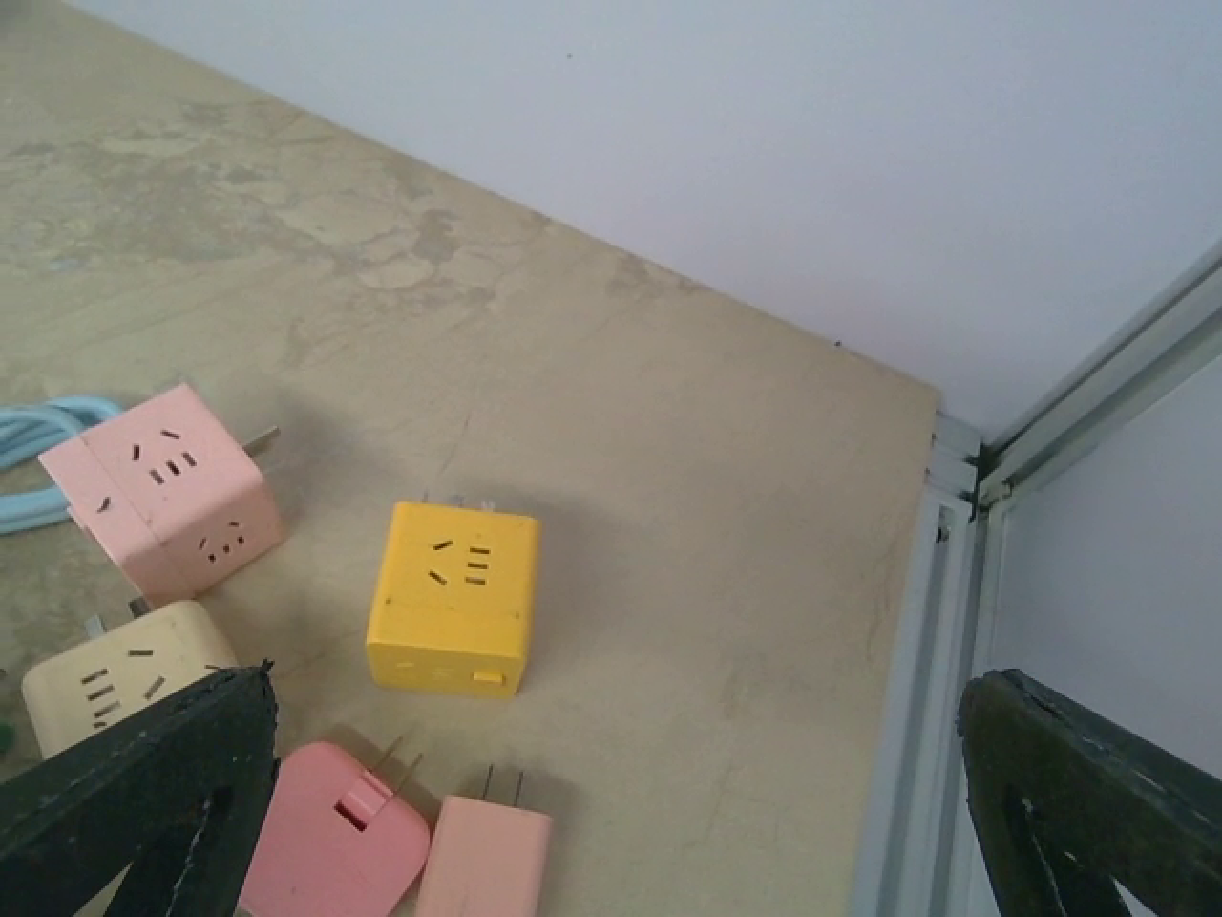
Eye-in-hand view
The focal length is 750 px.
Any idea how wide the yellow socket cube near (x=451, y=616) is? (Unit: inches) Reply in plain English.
2.3 inches or so.

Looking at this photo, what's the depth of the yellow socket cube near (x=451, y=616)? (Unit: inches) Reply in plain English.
I'd say 10.9 inches.

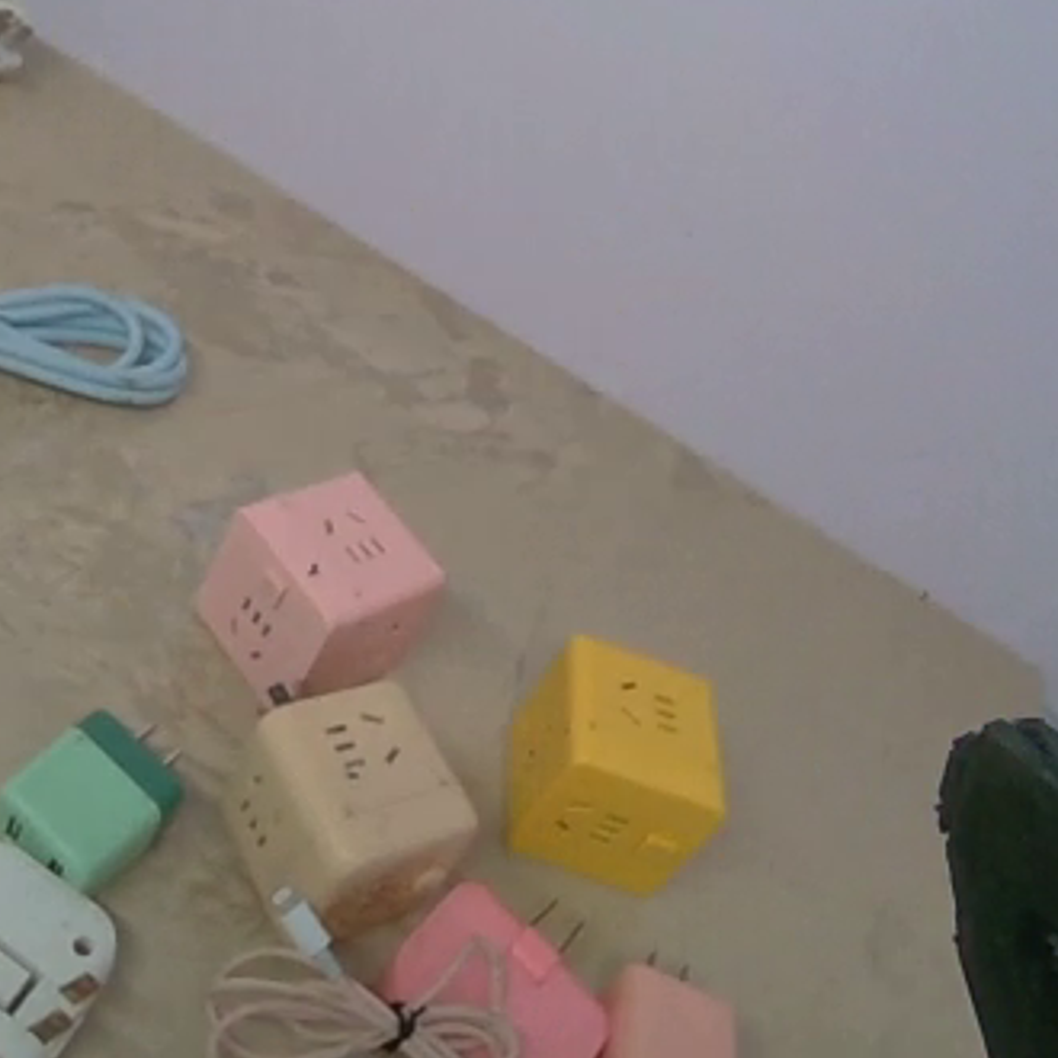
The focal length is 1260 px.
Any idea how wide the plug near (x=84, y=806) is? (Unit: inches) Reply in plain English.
1.7 inches or so.

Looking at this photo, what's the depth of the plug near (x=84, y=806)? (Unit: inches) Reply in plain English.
I'd say 14.8 inches.

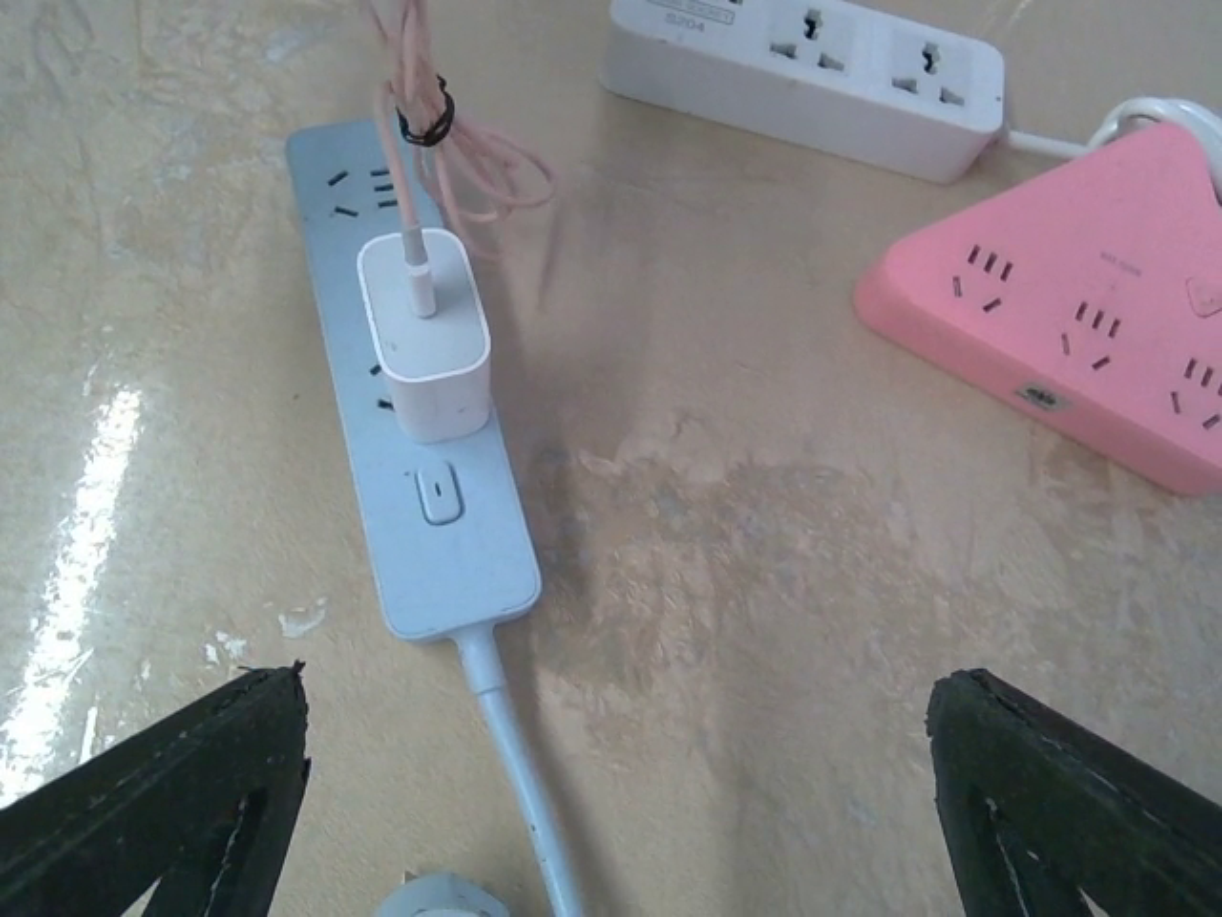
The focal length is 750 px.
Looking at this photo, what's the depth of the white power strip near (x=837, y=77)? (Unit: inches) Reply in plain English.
I'd say 11.2 inches.

